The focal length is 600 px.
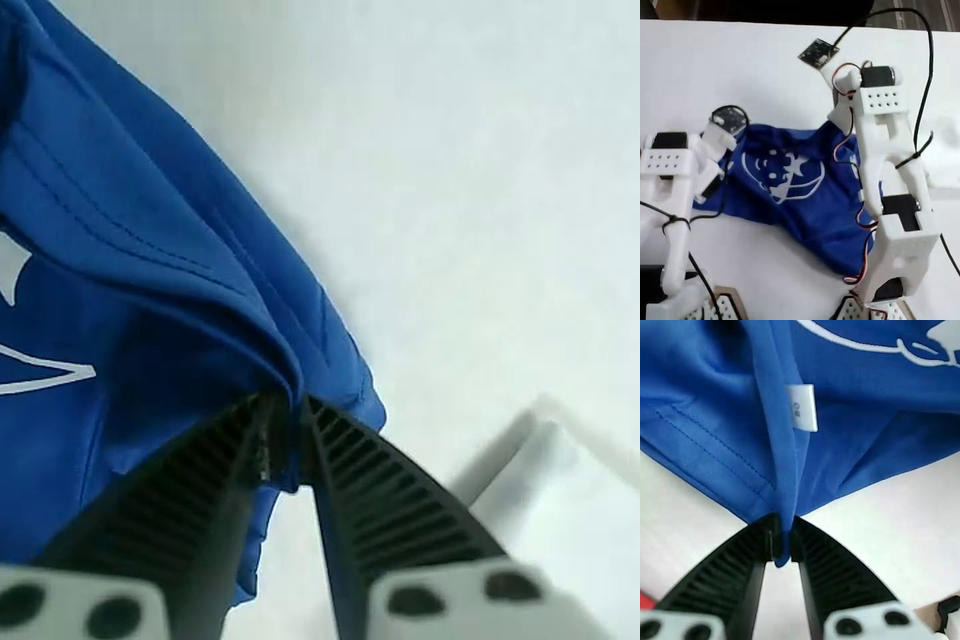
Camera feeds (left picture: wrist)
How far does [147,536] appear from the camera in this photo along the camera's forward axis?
0.291ft

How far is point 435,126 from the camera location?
195 millimetres

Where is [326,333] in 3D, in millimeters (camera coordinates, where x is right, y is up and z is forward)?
(2, -4, 185)

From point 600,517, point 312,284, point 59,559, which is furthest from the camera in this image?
point 600,517

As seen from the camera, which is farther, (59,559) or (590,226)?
(590,226)

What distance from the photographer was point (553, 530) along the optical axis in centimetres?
21.3

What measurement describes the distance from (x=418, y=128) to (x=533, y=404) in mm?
109

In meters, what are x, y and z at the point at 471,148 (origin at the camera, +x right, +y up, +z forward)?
(0.050, 0.056, 0.198)

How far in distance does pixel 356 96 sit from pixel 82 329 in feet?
0.37

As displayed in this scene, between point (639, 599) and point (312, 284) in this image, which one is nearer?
point (312, 284)

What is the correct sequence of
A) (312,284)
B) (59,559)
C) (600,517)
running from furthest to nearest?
(600,517) → (312,284) → (59,559)

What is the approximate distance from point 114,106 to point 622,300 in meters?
0.18

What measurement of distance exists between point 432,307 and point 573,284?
5.2 centimetres

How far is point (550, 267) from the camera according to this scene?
212 mm

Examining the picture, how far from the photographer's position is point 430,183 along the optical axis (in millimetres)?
199

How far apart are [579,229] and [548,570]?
12.1cm

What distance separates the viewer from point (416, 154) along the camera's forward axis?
0.643 ft

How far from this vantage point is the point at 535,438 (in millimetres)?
220

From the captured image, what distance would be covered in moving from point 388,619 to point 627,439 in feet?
0.64

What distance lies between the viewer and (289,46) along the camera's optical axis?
0.18 metres

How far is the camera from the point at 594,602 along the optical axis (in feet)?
0.73

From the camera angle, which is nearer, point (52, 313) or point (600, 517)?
point (52, 313)

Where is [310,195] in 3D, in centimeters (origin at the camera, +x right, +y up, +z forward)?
(-0.3, 4.0, 19.4)
